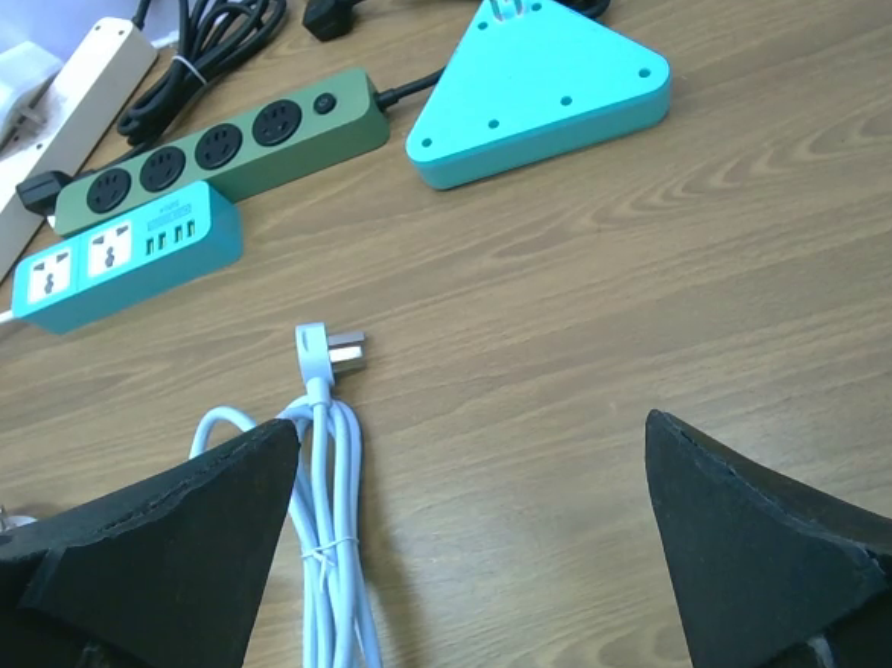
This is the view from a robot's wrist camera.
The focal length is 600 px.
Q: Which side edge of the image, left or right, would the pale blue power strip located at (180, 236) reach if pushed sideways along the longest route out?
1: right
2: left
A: 1
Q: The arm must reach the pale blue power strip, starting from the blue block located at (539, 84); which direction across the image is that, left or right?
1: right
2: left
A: 2
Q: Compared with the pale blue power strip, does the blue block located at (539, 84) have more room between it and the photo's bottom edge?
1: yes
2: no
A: 1
